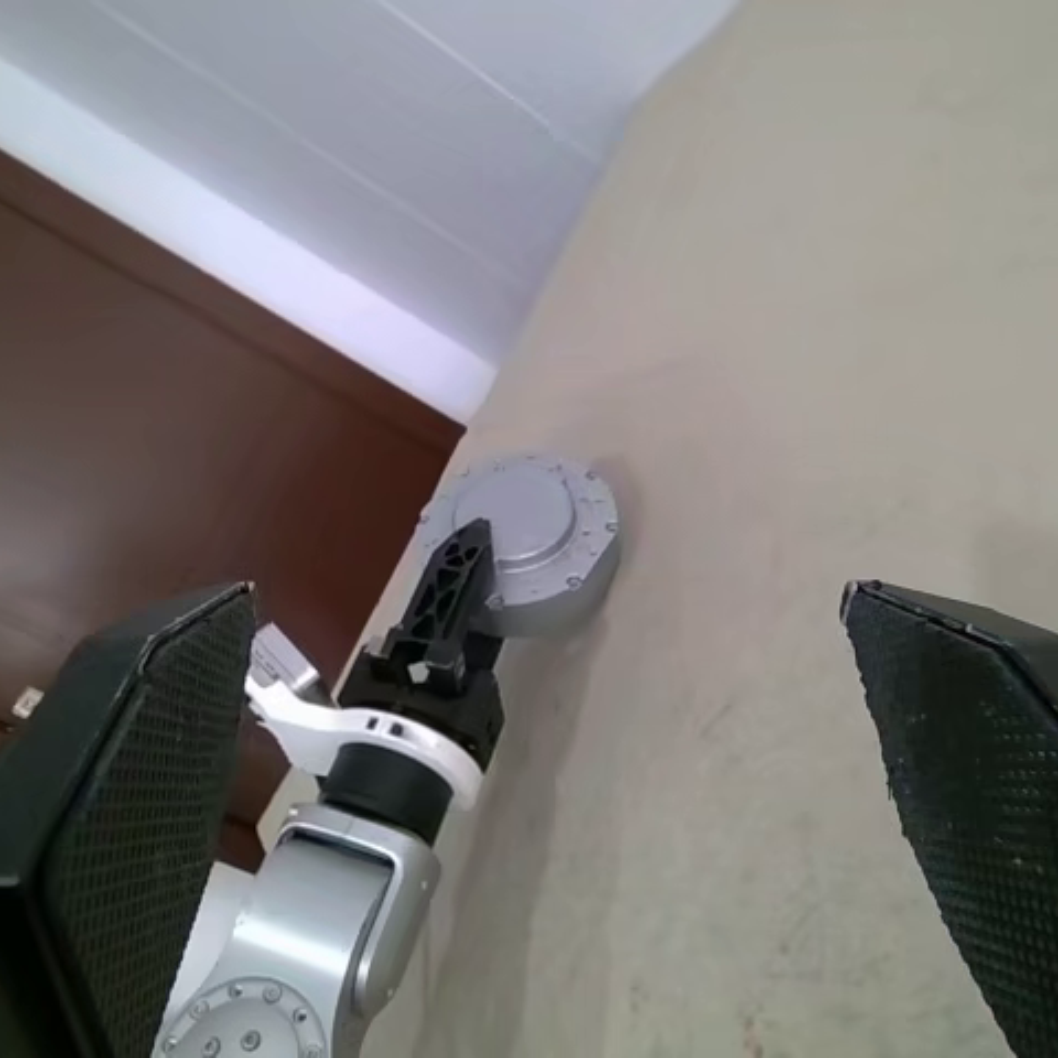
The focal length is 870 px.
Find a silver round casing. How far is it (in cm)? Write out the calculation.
Pixel: (549, 505)
Opposite edges: (472, 467), (592, 612)
Apparent size = sqrt((592 - 472)^2 + (612 - 467)^2) = 188 px
True size ≈ 8.9 cm
Distance from the camera = focal length * true size / apparent size = 870 * 8.9 / 188 = 41.2 cm
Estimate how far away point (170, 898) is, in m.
0.076
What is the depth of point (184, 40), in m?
0.945
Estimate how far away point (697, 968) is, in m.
0.242
